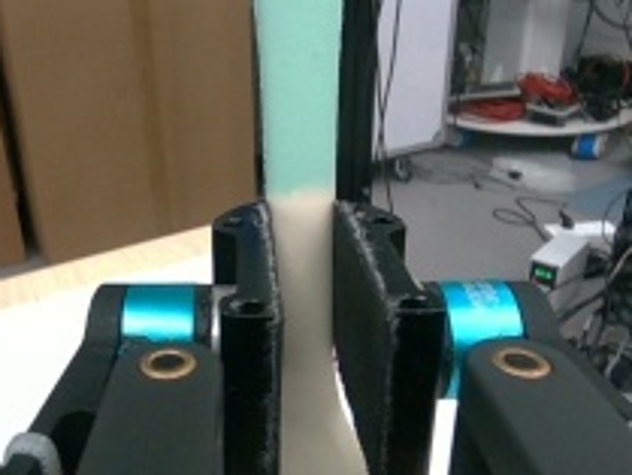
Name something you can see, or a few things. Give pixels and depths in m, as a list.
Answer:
- spatula (297, 22): 0.087 m

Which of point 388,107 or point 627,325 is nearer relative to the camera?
point 627,325

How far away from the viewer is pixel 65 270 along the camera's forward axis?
677mm

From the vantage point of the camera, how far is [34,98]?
1777mm

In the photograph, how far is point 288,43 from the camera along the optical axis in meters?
0.088

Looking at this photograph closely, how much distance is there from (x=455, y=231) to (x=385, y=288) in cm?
220.2

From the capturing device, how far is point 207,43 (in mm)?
2012

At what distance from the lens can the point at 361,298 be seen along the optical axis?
0.086m

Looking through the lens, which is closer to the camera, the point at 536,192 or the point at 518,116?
the point at 536,192

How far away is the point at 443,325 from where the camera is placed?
0.074m

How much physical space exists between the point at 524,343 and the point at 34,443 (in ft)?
0.164

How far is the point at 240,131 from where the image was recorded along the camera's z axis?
7.193ft

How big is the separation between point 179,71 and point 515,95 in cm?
161.3

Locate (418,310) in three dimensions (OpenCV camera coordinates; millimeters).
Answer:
(11, 8, 74)

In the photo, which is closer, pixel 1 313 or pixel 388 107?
pixel 1 313

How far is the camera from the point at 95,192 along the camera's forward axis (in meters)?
1.976

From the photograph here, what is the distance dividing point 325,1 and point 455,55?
10.139 ft

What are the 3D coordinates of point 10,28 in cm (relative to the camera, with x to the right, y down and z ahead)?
(-82.5, -56.5, 168.3)
